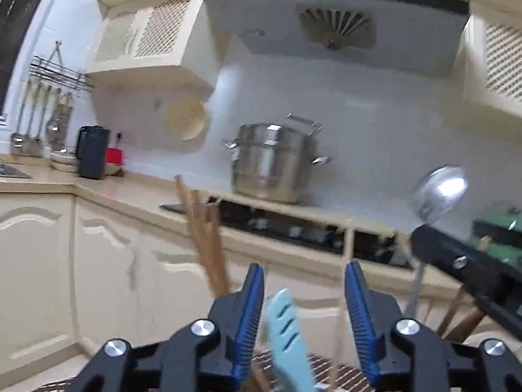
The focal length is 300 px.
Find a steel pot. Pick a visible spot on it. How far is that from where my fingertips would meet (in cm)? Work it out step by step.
Where the fingertips would meet: pixel (301, 274), depth ≈ 13.1 cm
Steel pot: pixel (271, 161), depth ≈ 92.7 cm
Ahead = object depth - fingertip depth = 92.7 - 13.1 = 79.6 cm
Right of the fingertips ≈ -9.6 cm
Down from the fingertips ≈ -14.9 cm
Total distance = √(ahead² + right² + down²) = √(79.6² + (-9.6)² + (-14.9)²) = 81.5 cm
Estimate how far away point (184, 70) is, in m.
1.134
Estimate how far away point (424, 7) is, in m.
0.682
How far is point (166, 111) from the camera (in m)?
1.444
